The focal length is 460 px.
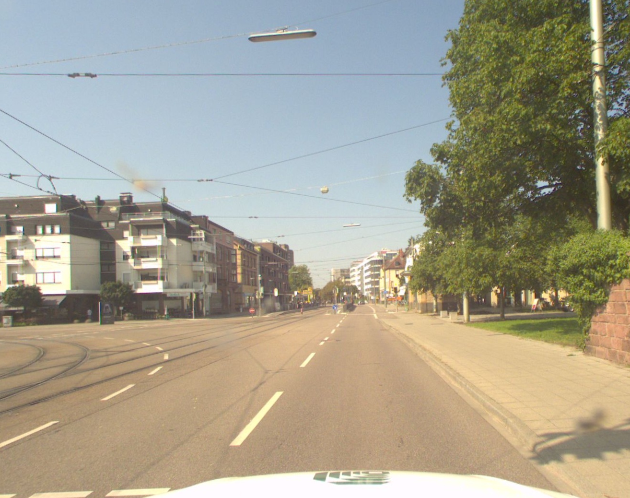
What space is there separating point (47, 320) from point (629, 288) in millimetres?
55435

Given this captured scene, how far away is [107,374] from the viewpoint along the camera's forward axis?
11427mm

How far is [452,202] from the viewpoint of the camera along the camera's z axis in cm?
1470

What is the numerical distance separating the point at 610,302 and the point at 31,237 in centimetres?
6058

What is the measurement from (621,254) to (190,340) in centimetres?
1777

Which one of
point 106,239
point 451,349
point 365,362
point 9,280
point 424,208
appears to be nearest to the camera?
point 365,362

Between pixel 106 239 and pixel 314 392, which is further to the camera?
pixel 106 239

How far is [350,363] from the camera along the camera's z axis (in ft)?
35.8

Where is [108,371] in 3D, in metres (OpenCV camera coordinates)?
(-5.19, 3.08, 11.90)

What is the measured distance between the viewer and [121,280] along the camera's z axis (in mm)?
60199

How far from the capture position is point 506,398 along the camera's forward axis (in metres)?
6.06

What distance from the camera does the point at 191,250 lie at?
65.3 metres

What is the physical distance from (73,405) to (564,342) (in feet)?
37.2

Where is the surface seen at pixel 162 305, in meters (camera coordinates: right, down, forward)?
(-19.04, 7.24, 59.69)

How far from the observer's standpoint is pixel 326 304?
5546 cm

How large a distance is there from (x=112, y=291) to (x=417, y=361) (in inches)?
1994

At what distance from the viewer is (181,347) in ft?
59.4

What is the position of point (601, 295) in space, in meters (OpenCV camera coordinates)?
(5.56, 0.88, 8.58)

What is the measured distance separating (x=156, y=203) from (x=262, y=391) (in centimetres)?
6045

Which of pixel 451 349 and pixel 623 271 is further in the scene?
pixel 451 349

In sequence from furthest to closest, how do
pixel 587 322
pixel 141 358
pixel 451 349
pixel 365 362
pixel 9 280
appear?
pixel 9 280 > pixel 141 358 > pixel 451 349 > pixel 365 362 > pixel 587 322

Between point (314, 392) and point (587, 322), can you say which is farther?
point (587, 322)

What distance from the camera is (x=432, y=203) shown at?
16983 mm
